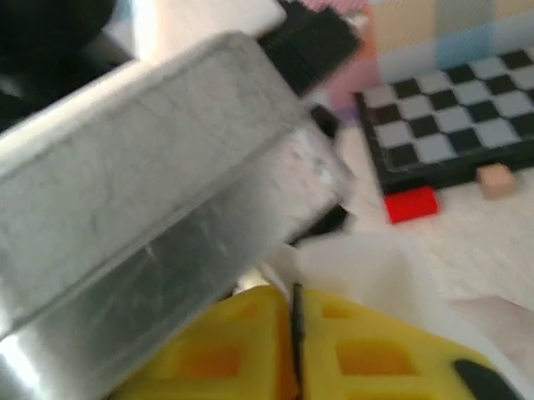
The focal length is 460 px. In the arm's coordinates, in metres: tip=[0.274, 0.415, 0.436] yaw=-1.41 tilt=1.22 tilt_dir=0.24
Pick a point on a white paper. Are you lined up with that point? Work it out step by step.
White paper: at (380, 269)
Where the gripper would land if lowered straight down: (289, 313)
Gap right in the image ≈ 0.020 m
Gap up in the image ≈ 0.013 m
Image right, in the arm's axes = (cos(yaw), sin(yaw)) = (cos(-1.41), sin(-1.41)) = (0.160, -0.987)
Image up, in the arm's axes = (-sin(yaw), cos(yaw)) = (0.987, 0.160)
Move = gap right · image right + gap up · image up = 0.020 · (0.160, -0.987) + 0.013 · (0.987, 0.160) = (0.016, -0.018) m
New position = tip + move = (0.274, 0.415) + (0.016, -0.018) = (0.290, 0.397) m
Length of the move = √(0.016² + (-0.018)²) = 0.024 m
Lined up (within 0.02 m)? 0.024 ≥ 0.02, so no
